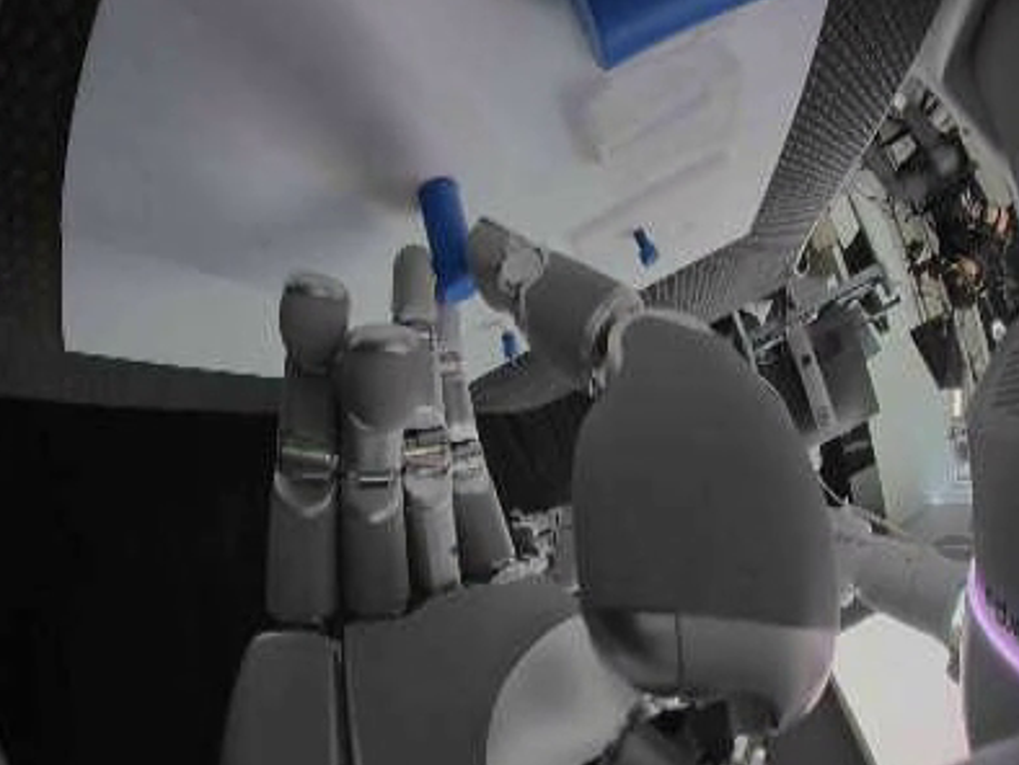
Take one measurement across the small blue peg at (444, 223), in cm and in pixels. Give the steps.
Real size: about 4.2 cm
Opposite edges: (436, 180), (459, 301)
Size in pixels = sqrt((459 - 436)^2 + (301 - 180)^2) = 123 px
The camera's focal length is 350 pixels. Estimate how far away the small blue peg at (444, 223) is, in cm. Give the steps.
Distance = focal length * real size / size in pixels = 350 * 4.2 / 123 = 12.0 cm
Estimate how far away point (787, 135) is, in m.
0.179
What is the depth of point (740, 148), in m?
0.174
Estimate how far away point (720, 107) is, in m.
0.140
